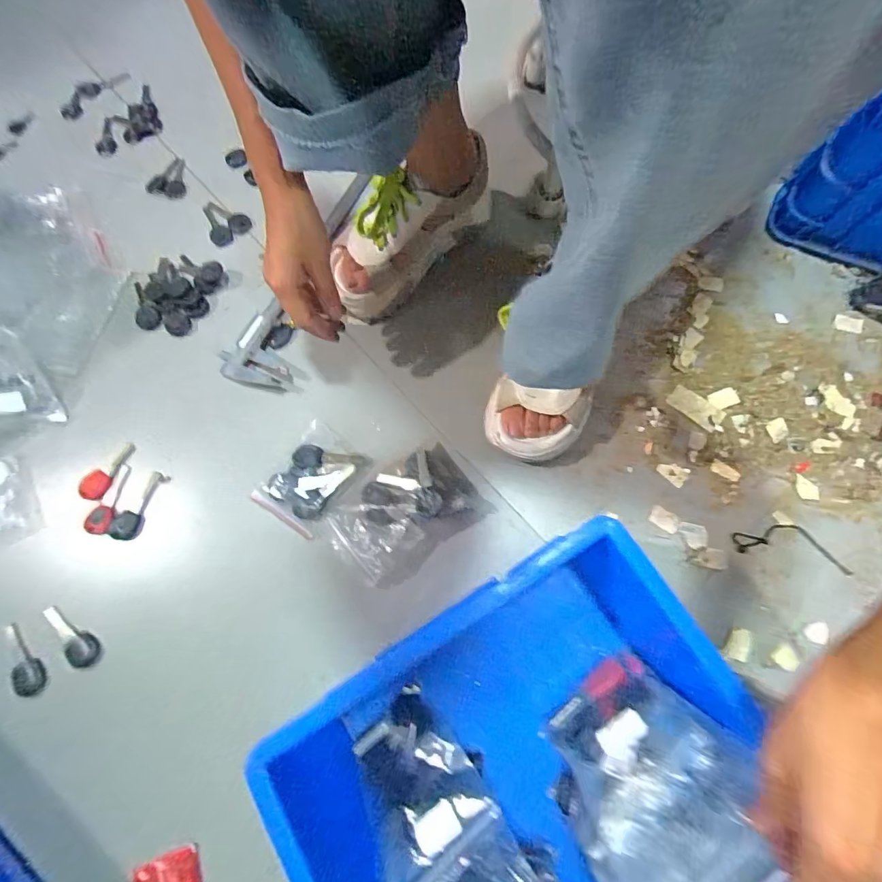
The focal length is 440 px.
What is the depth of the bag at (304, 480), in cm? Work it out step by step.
Opposite edges: (340, 442), (277, 518)
Real span ≈ 10.5 cm
Span in pixels = √((340 - 277)² + (518 - 442)²) = 99 px
Distance from the camera = focal length · real span / span in pixels = 440 · 10.5 / 99 = 46.7 cm
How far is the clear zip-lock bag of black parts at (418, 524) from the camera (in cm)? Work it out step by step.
Opposite edges: (344, 560), (460, 467)
Real span ≈ 15.1 cm
Span in pixels = √((460 - 344)² + (560 - 467)²) = 149 px
Distance from the camera = focal length · real span / span in pixels = 440 · 15.1 / 149 = 44.6 cm
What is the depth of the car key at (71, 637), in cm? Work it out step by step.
Opposite edges: (54, 606), (86, 670)
Real span ≈ 7.1 cm
Span in pixels = √((86 - 54)² + (670 - 606)²) = 72 px
Distance from the camera = focal length · real span / span in pixels = 440 · 7.1 / 72 = 43.4 cm
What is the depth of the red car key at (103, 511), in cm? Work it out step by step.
Opposite edges: (127, 466), (92, 535)
Real span ≈ 8.3 cm
Span in pixels = √((127 - 92)² + (535 - 466)²) = 77 px
Distance from the camera = focal length · real span / span in pixels = 440 · 8.3 / 77 = 47.4 cm
